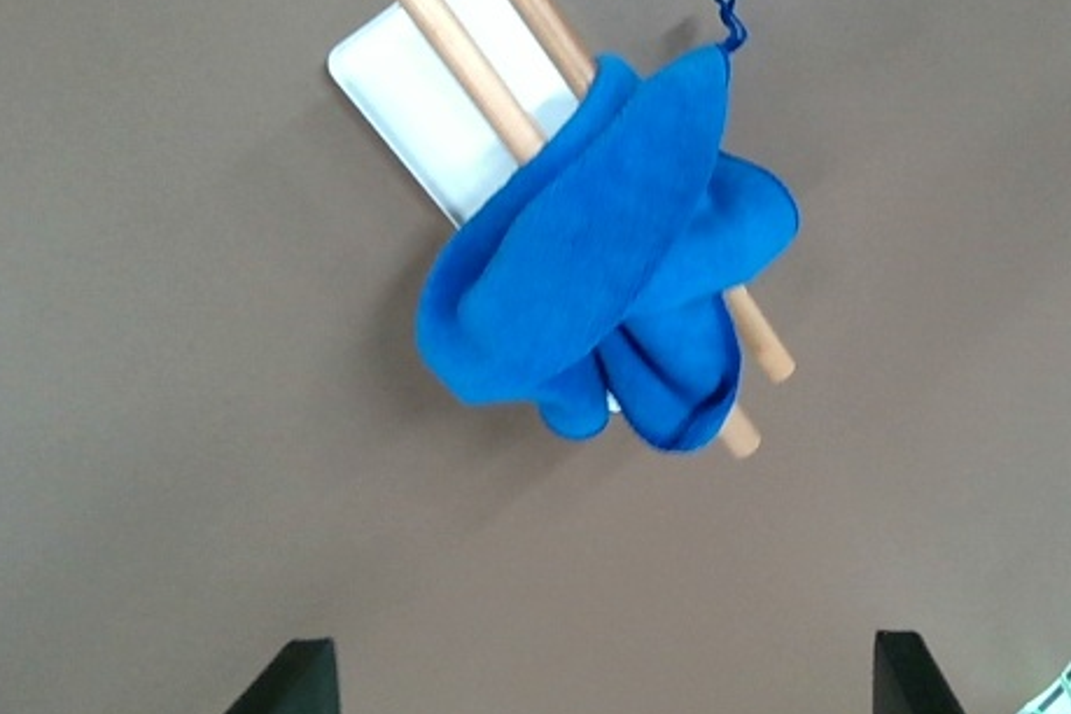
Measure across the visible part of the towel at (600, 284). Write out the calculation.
Actual size ≈ 17.0 cm
Edge pixels: (550, 425), (684, 56)
Size in the image = √((684 − 550)² + (425 − 56)²) = 393 px
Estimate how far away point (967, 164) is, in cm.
57.3
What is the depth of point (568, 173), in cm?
34.0
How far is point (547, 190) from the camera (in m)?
0.340
